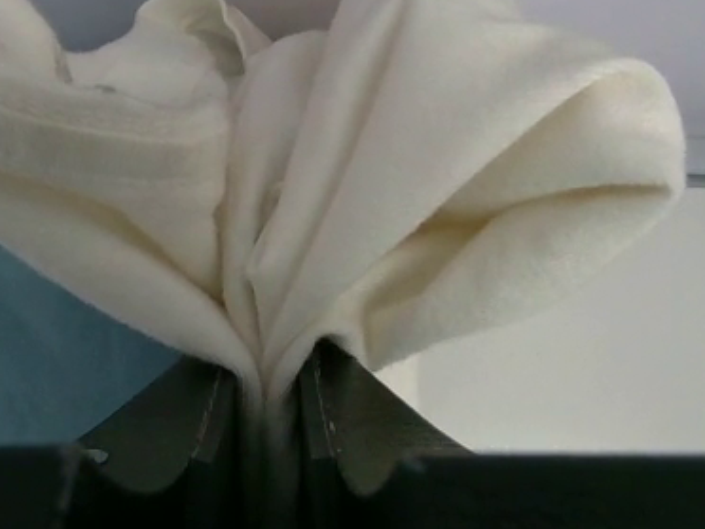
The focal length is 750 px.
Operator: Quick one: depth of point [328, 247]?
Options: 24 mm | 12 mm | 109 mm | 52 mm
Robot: 109 mm
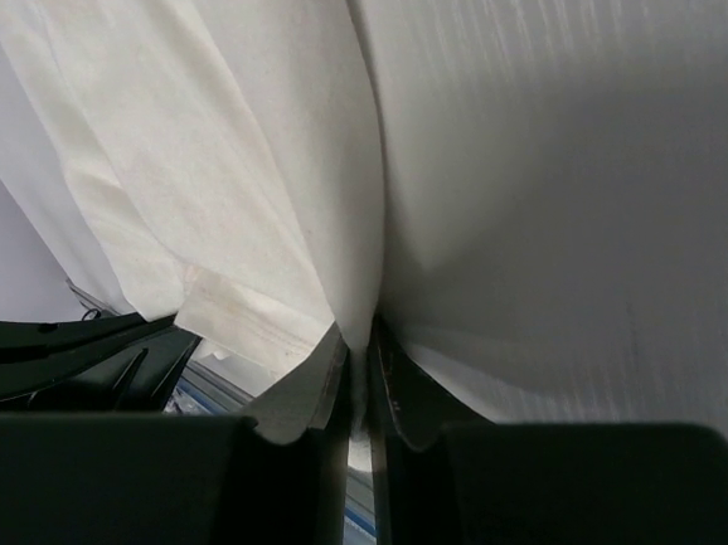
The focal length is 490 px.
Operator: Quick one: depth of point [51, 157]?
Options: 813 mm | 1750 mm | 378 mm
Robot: 378 mm
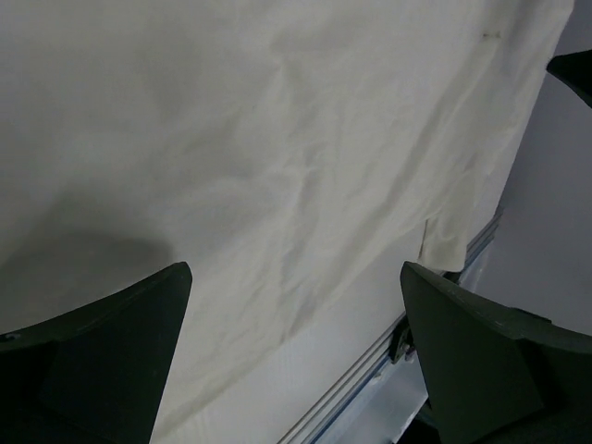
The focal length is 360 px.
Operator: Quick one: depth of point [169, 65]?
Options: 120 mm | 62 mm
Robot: 120 mm
